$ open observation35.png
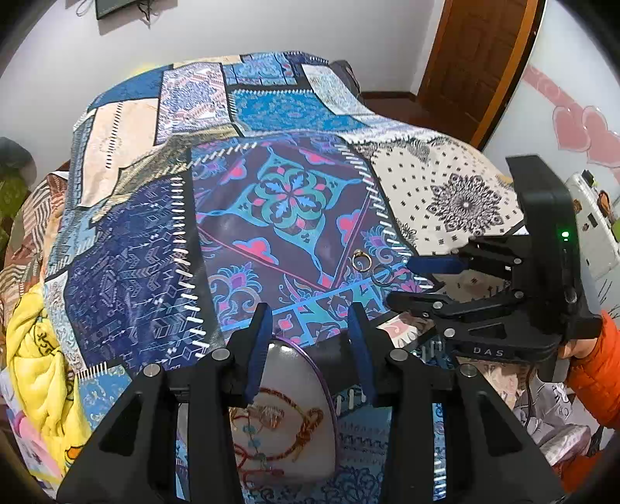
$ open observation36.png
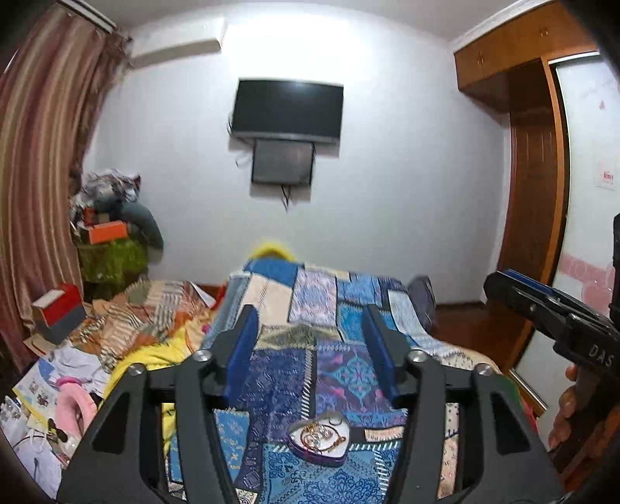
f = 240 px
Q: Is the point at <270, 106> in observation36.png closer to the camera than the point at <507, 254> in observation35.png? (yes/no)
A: no
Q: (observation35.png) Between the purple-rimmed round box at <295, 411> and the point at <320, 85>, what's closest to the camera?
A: the purple-rimmed round box at <295, 411>
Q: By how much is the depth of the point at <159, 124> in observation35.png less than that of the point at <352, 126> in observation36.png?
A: 1.108 metres
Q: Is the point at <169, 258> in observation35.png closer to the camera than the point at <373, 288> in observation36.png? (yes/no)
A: yes
